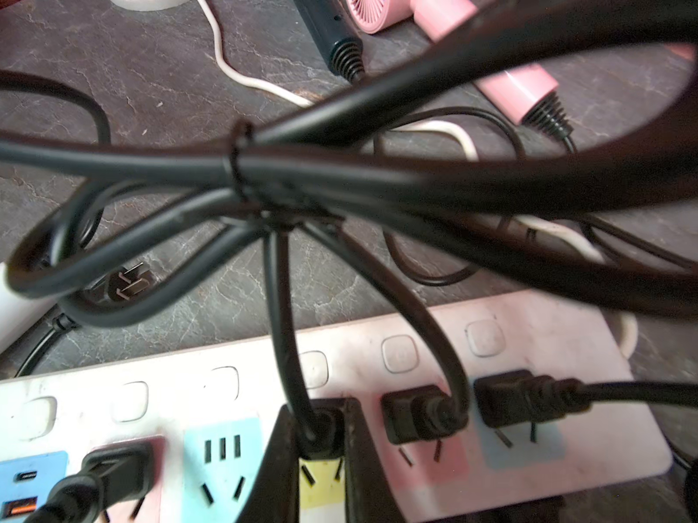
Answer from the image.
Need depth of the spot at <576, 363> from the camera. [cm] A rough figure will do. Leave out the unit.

15

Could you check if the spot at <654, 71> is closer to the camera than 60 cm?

yes

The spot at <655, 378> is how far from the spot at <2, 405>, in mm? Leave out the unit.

329

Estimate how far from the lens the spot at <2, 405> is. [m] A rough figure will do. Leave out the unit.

0.12

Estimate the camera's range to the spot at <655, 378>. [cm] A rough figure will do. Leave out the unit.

18

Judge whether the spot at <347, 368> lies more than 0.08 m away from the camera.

yes

